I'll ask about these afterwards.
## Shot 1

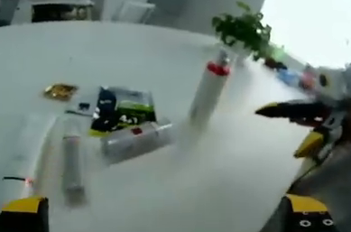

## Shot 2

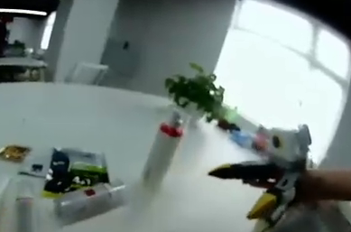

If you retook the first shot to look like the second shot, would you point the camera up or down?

up

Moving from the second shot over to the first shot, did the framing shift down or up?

down

